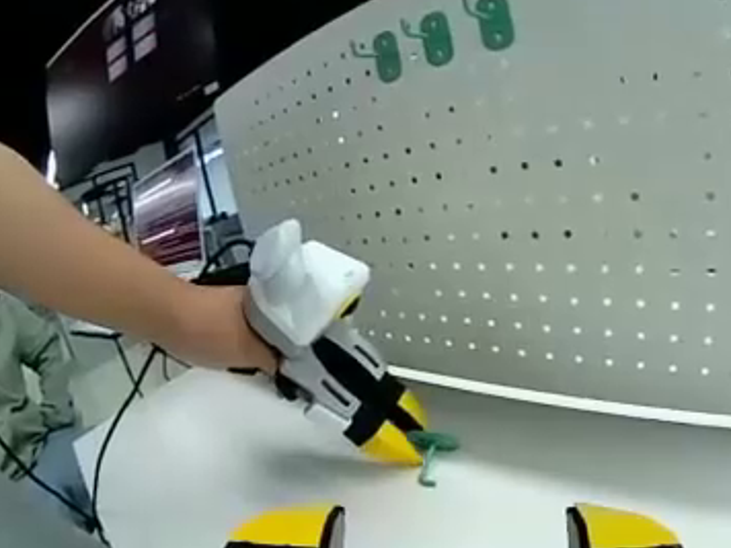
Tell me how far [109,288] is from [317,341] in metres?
0.169

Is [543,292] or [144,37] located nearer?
[543,292]

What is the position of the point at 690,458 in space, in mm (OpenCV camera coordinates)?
(223, 129, 221)

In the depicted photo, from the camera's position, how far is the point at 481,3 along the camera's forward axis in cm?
26.2

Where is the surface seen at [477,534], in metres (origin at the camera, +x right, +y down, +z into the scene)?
(0.066, 0.167, 0.236)

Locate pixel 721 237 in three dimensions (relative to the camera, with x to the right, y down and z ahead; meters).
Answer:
(0.219, -0.028, 0.204)

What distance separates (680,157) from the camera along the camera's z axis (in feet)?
0.684

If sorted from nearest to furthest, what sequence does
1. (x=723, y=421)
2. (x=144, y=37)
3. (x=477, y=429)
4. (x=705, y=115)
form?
(x=705, y=115) → (x=723, y=421) → (x=477, y=429) → (x=144, y=37)

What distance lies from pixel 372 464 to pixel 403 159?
258mm

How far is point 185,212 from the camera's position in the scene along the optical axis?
0.833 m

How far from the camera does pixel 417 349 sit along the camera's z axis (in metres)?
0.436

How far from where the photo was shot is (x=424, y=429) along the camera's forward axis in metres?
0.341

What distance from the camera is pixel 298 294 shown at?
11.10 inches

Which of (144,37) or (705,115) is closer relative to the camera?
(705,115)

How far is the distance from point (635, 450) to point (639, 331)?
9.0cm

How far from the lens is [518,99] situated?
0.273 meters

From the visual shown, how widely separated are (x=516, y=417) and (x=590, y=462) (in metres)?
0.086

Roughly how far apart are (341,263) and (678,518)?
0.918 feet

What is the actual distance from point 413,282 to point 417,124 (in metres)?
0.146

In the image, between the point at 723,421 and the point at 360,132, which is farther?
the point at 360,132

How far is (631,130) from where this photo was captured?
0.741 feet

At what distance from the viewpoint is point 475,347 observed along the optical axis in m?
0.382

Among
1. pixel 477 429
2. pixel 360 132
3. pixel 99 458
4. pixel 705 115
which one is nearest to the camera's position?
pixel 705 115
